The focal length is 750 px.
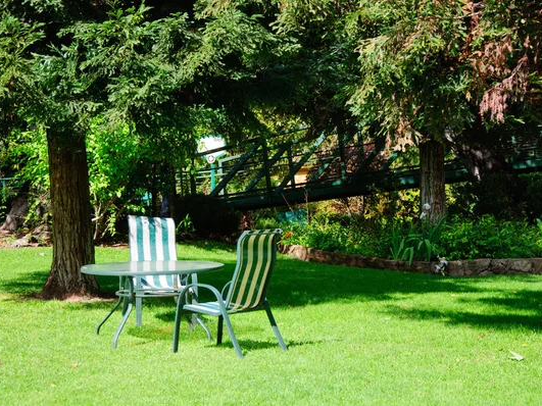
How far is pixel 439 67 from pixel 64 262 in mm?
5443

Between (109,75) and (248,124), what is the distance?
259 centimetres

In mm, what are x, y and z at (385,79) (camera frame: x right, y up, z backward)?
(1003, 1089, -6617)

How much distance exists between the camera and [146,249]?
8851 millimetres

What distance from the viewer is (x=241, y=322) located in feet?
26.1

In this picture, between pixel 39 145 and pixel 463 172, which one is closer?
pixel 39 145

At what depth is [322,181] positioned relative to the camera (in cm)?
1798

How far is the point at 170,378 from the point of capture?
17.6ft

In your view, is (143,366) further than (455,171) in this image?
No

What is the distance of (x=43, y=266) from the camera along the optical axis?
13.0m

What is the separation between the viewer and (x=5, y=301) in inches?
368

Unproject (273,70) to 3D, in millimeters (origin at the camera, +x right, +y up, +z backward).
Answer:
(27, 1737, -9892)

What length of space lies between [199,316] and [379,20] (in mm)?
3883

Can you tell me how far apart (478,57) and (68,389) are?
4.18 m

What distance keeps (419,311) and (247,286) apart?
287 cm

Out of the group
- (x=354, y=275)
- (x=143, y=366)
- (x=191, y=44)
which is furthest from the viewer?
(x=354, y=275)

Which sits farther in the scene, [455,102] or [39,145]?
[39,145]

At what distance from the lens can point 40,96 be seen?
786 cm

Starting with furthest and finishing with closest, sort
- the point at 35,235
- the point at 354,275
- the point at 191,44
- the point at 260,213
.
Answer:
the point at 260,213 → the point at 35,235 → the point at 354,275 → the point at 191,44

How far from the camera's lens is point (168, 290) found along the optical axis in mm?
8019

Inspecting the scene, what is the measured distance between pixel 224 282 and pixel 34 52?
4.29m

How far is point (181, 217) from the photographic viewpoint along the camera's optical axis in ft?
57.0

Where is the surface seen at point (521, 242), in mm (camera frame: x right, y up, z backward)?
(4444, -698, -13427)
